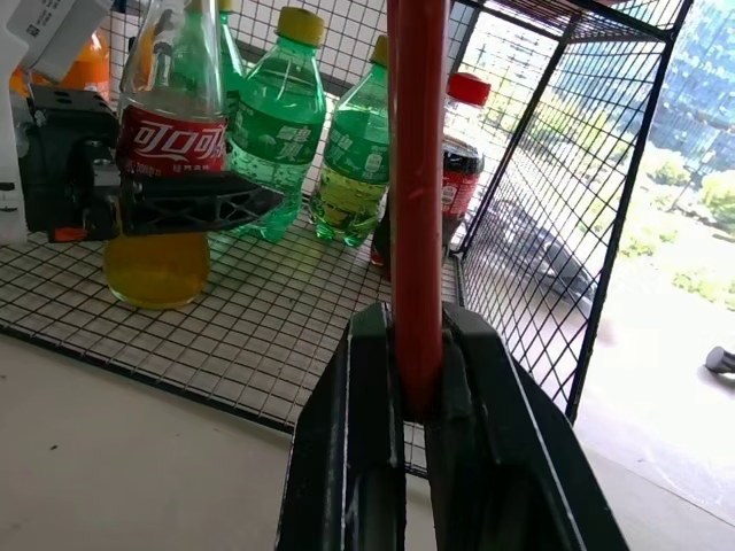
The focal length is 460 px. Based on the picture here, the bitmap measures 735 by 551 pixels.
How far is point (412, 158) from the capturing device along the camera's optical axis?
0.067 meters

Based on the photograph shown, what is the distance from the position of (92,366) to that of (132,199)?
80 millimetres

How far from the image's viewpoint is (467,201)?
14.23 inches

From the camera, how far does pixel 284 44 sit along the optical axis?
11.51 inches

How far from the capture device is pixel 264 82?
0.295 metres

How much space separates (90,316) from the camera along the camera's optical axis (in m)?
0.231

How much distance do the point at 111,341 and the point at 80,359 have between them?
0.057 ft

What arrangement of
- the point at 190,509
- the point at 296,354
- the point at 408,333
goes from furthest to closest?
the point at 296,354 → the point at 190,509 → the point at 408,333

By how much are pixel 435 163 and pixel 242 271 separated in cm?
26.0

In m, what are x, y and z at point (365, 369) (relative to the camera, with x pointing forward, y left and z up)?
(0.070, -0.001, -0.014)

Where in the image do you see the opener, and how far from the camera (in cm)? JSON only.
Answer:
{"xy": [416, 184], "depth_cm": 6.7}

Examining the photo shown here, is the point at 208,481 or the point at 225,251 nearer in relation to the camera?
the point at 208,481

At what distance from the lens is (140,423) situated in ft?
0.630

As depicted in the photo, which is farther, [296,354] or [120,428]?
[296,354]

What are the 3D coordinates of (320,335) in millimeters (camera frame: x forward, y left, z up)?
(275, 24, -36)

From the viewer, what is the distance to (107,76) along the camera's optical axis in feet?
1.212

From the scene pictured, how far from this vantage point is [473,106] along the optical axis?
308mm

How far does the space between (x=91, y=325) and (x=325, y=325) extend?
128mm
